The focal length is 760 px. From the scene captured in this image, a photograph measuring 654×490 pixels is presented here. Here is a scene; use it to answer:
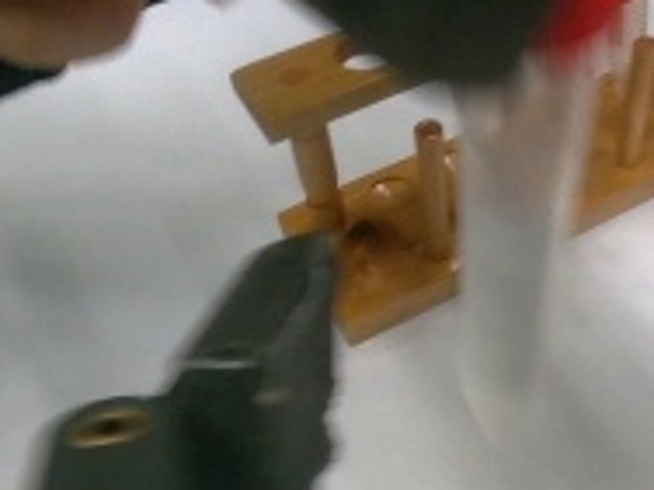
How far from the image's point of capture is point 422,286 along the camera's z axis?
0.277 meters

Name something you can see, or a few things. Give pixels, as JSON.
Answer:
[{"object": "blurred tube", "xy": [520, 234]}]

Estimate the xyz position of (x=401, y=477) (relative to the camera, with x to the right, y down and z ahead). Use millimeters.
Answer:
(25, 75, 243)

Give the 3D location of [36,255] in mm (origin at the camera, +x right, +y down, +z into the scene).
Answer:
(-122, 5, 347)

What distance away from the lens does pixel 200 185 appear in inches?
14.29

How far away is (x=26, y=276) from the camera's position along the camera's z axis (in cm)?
33.9

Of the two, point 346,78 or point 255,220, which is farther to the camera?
point 255,220

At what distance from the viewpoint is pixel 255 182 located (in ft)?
1.179

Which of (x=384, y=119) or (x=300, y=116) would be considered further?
(x=384, y=119)

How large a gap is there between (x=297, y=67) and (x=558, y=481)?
6.32 inches

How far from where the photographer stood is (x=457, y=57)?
0.074 m

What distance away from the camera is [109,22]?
0.161 metres

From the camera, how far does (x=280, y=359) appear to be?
0.249 ft

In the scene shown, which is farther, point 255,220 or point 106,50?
point 255,220

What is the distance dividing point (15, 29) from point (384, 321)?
0.164 meters

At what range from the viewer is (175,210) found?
35.4 cm

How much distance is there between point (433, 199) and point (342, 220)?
0.050m

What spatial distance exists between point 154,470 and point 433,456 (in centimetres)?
19.5
